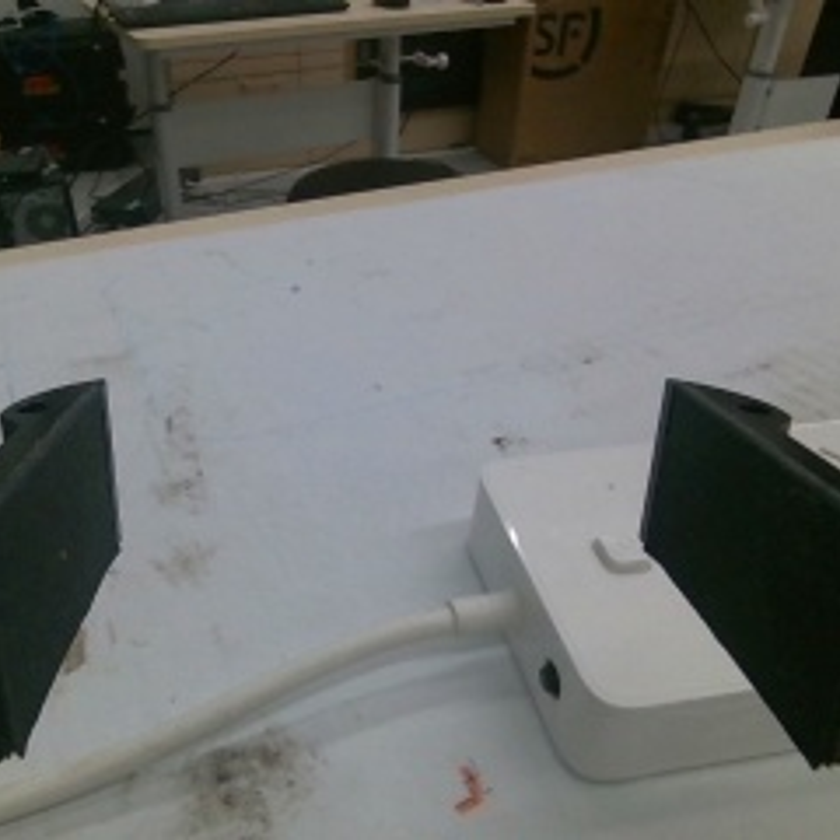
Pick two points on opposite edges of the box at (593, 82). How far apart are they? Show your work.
Actual span ≈ 57.3 cm
Opposite edges: (484, 82), (656, 82)
Apparent span = 656 - 484 = 172 px
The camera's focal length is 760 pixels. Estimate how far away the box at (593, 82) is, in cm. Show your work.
Depth = focal length × actual span / apparent span = 760 × 57.3 / 172 = 253.2 cm
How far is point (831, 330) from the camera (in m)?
0.350
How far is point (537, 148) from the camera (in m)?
2.590
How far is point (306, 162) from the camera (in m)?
2.017
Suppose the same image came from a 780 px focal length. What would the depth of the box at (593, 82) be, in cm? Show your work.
Depth = focal length × actual span / apparent span = 780 × 57.3 / 172 = 259.8 cm
